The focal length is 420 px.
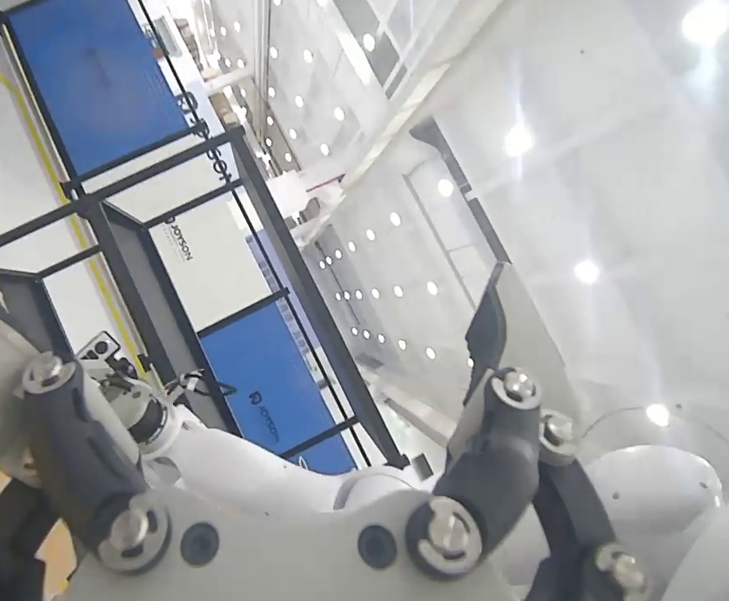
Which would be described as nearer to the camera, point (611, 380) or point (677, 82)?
point (677, 82)

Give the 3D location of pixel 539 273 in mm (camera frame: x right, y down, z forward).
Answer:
(2032, -328, 5239)

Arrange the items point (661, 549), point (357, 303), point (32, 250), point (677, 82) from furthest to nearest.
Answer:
point (357, 303) → point (677, 82) → point (32, 250) → point (661, 549)

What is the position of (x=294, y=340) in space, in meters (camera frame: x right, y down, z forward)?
(-0.513, 0.295, 3.079)

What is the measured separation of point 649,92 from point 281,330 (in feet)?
15.245

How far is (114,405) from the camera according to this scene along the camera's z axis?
464mm

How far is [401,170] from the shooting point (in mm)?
5896

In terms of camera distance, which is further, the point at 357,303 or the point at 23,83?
the point at 357,303

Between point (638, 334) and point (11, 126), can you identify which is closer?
point (11, 126)

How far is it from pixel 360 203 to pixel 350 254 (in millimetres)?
779

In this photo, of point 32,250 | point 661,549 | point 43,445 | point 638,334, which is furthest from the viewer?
point 638,334

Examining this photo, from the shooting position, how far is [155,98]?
9.255ft

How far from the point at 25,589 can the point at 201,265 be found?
3.093 m

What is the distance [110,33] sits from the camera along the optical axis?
8.945 ft

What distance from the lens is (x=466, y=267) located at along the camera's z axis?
571.0 centimetres

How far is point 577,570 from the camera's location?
0.251 ft

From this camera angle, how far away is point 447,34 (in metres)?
4.326

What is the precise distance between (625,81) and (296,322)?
174.44 inches

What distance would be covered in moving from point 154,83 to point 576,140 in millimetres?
4414

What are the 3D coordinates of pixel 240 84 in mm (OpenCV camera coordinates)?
(-1541, -2734, 4853)

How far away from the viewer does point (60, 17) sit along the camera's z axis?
263.0cm

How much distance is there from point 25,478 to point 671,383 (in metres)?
6.005

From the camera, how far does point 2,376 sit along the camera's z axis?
0.229 ft
